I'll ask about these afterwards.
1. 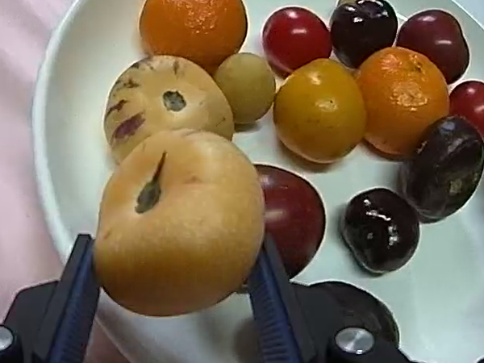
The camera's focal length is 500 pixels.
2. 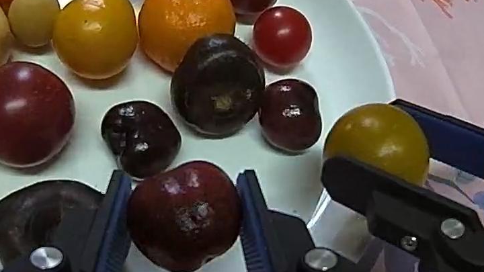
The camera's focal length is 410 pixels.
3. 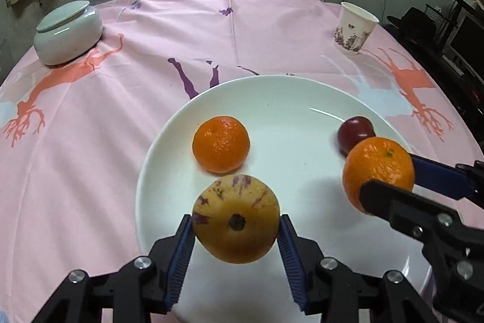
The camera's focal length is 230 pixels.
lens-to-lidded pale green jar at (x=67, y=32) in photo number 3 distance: 25.0 centimetres
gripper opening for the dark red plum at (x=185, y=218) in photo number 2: 3.2 centimetres
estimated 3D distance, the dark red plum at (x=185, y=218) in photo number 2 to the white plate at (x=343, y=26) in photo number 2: 16.3 centimetres
